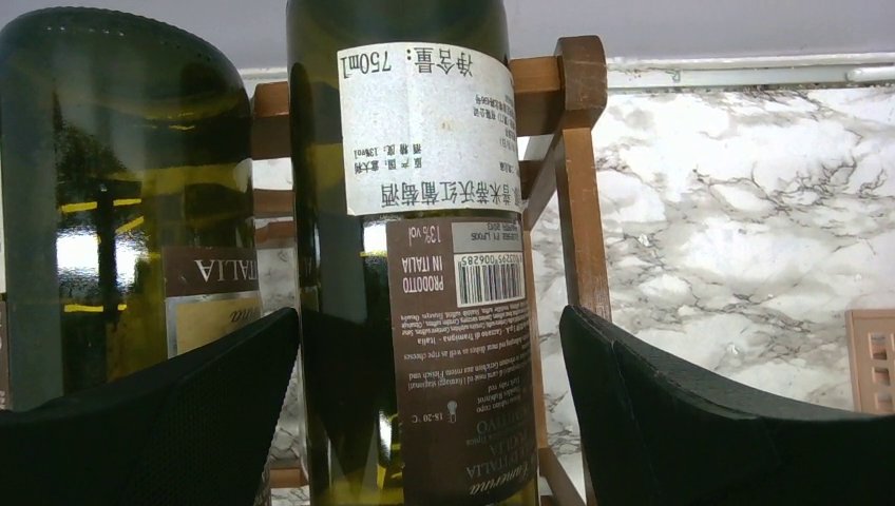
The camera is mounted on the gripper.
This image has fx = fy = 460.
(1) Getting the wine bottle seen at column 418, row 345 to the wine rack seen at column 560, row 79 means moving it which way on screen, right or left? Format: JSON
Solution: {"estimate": "right"}
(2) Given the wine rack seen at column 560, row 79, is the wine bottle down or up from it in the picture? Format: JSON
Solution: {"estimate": "down"}
